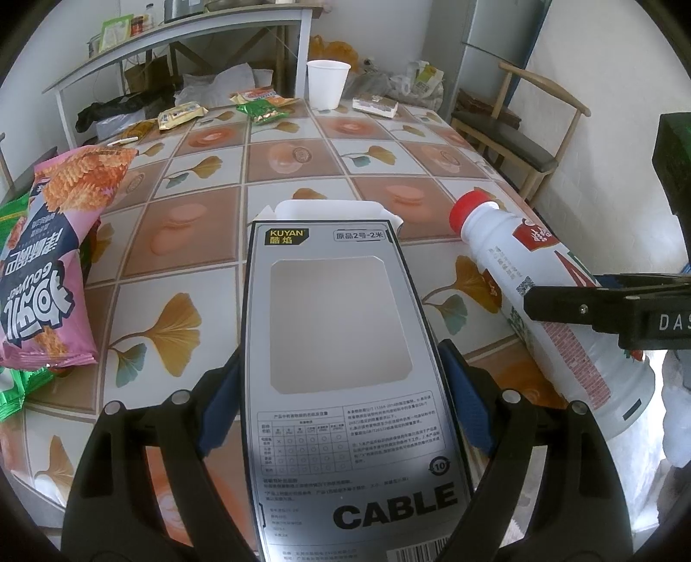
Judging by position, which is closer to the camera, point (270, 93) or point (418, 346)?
point (418, 346)

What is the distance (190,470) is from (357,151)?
0.316 metres

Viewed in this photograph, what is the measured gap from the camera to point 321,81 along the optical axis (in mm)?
346

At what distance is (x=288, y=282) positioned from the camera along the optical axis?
0.120m

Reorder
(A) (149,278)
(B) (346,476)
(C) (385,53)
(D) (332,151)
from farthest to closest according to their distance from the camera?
(C) (385,53), (D) (332,151), (A) (149,278), (B) (346,476)

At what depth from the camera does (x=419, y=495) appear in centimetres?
6.5

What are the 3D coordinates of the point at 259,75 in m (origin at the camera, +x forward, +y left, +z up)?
(1.054, 0.463, 1.051)

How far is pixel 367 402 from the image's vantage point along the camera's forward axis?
90mm

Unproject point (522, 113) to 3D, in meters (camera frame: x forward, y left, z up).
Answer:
(1.154, -1.092, 1.003)

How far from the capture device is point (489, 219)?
15.9 cm

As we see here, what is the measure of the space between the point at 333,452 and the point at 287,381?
32 millimetres

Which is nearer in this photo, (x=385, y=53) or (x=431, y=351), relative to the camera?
(x=431, y=351)

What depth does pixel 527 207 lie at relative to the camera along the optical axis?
0.904ft

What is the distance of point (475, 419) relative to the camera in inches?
2.81

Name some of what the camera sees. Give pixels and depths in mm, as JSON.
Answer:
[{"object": "box", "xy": [341, 368], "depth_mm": 99}]

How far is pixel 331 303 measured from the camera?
11.6 centimetres

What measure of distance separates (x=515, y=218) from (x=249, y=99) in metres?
0.441

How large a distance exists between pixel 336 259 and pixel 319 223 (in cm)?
2.7
